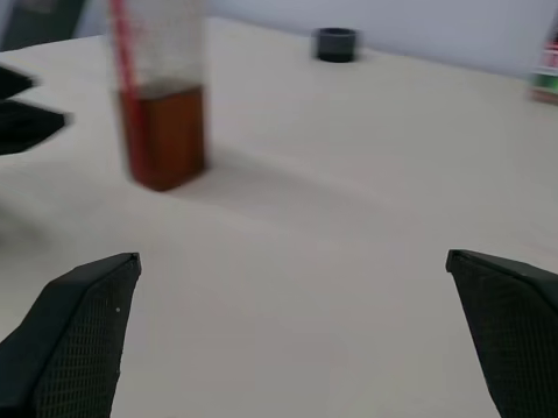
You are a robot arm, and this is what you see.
Q: Which of the two, the bottle seen at (159,84) or point (330,58), is further from the camera?
a: the bottle seen at (159,84) b: point (330,58)
A: b
Q: Which is nearer in depth, point (106,319) or point (183,89)?
a: point (106,319) b: point (183,89)
A: a
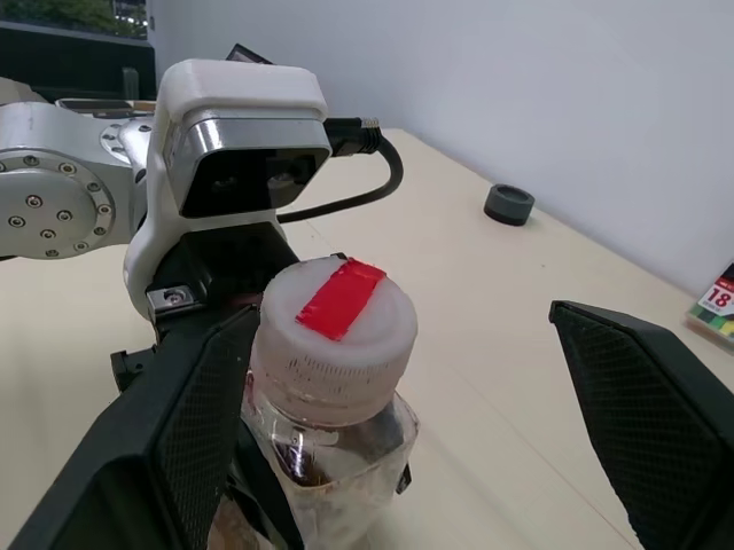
Q: Which of the two, point (170,241) or point (359,383), is further from the camera?
a: point (170,241) b: point (359,383)
A: a
Q: Which is nearer in depth, point (583,370) or the red-and-white cap seen at (336,314)?
a: point (583,370) b: the red-and-white cap seen at (336,314)
A: a
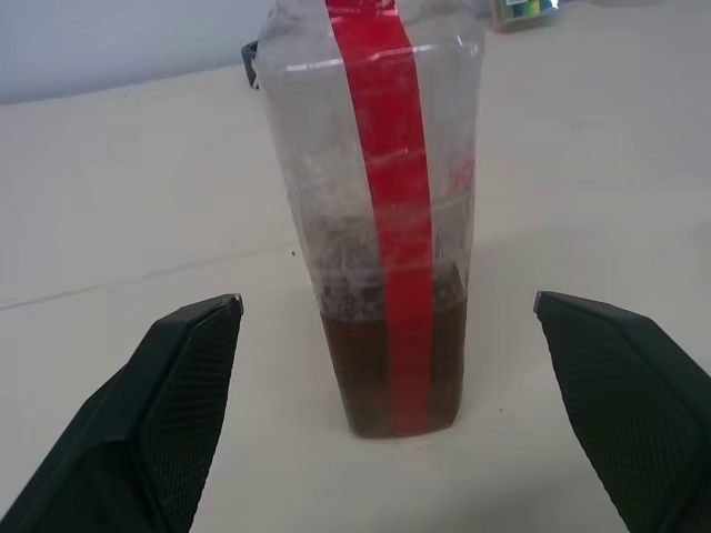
Q: Which of the two, the amber drink seen at (367,368) or point (658,396), is further from the camera?
a: the amber drink seen at (367,368) b: point (658,396)
A: a
Q: Which is nearer in depth, point (648,329) or point (171,270)?
a: point (171,270) b: point (648,329)
A: b
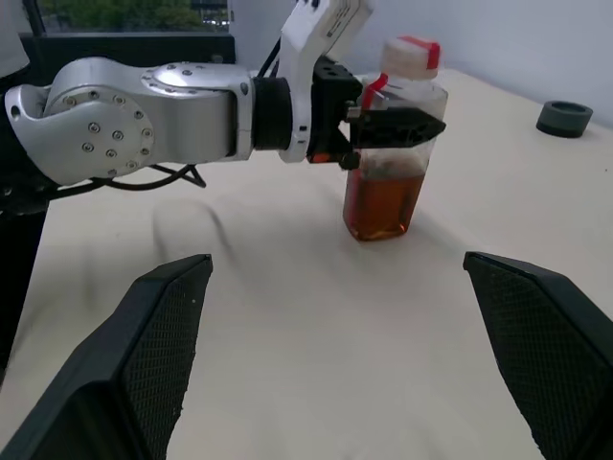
Q: Which of the two, point (356,167) or point (193,145), is further from the camera?
a: point (356,167) b: point (193,145)
A: a
Q: Which is nearer in depth, point (319,17) or point (397,304)?
a: point (397,304) b: point (319,17)
A: b
